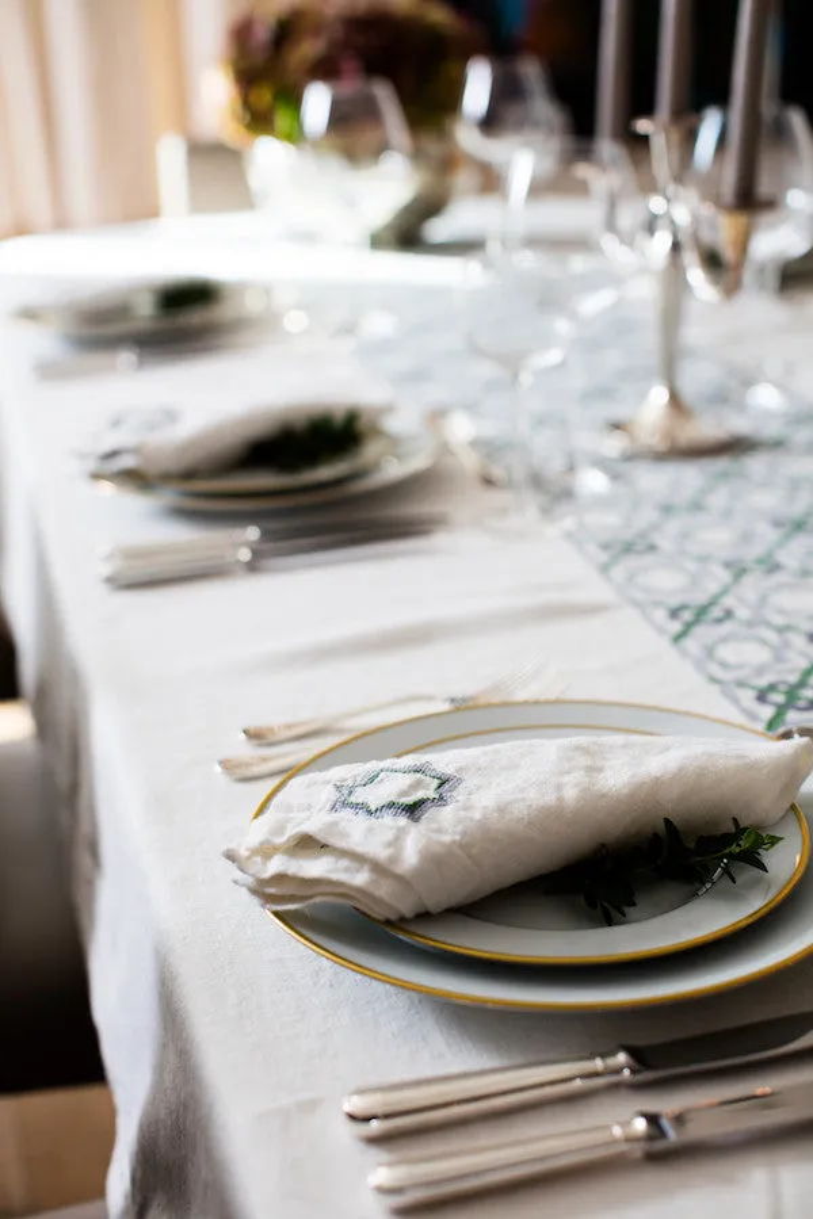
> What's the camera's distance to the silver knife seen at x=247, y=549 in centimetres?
141.0
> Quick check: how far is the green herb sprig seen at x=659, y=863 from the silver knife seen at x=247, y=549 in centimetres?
46.6
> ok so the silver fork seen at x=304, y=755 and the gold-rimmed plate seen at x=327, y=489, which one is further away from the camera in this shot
gold-rimmed plate
